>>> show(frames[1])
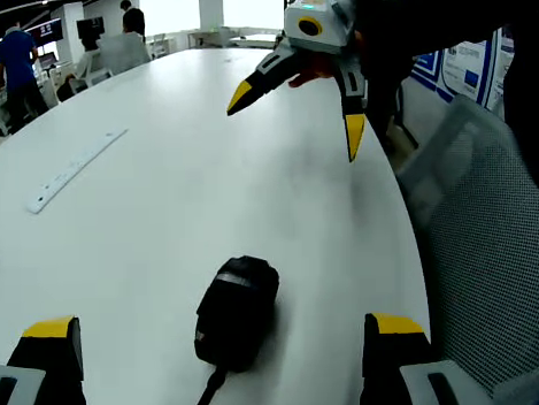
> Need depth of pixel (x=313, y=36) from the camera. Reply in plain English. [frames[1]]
Looking through the camera, pixel (x=313, y=36) is about 8.7 inches away.
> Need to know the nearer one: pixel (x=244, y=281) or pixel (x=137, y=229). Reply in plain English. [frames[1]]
Of the two, pixel (x=244, y=281) and pixel (x=137, y=229), the one nearest the camera is pixel (x=244, y=281).
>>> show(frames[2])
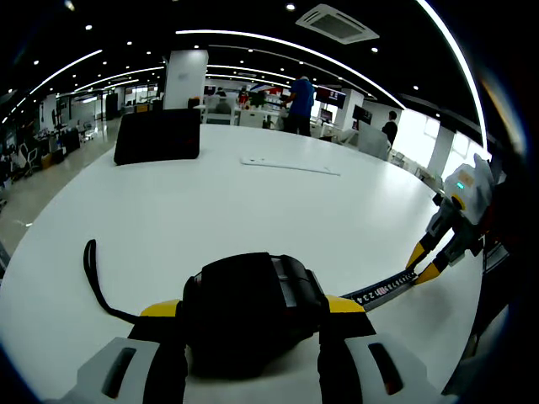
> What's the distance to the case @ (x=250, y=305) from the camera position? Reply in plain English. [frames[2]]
By my estimate, the case @ (x=250, y=305) is 2.6 inches from the camera.
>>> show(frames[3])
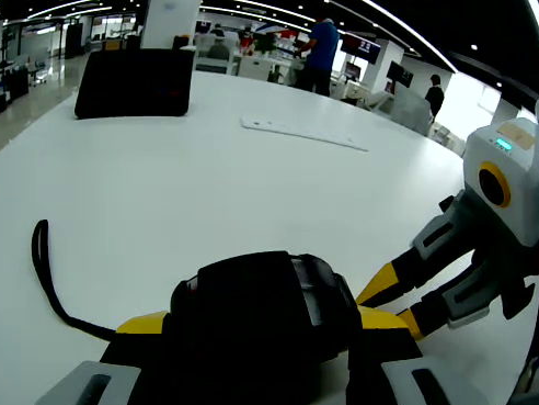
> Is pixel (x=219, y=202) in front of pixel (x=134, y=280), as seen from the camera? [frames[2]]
no
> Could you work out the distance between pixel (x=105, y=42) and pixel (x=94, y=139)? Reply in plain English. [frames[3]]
The straight-line distance between pixel (x=105, y=42) and pixel (x=94, y=139) is 251.2 inches.
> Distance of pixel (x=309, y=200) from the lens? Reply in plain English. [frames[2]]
Pixel (x=309, y=200) lies at roughly 12.7 inches from the camera.
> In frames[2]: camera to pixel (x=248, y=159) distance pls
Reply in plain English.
The estimated depth of pixel (x=248, y=159) from the camera is 17.3 inches.
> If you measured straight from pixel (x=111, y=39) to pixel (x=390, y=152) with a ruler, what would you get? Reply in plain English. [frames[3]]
distance from pixel (x=111, y=39) to pixel (x=390, y=152) is roughly 256.2 inches
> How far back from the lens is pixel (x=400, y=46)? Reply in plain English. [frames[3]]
The distance from the camera to pixel (x=400, y=46) is 188.4 inches.
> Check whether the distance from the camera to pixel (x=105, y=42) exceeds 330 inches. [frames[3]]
no
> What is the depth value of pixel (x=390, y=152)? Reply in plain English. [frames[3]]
In camera coordinates, pixel (x=390, y=152) has a depth of 21.7 inches.
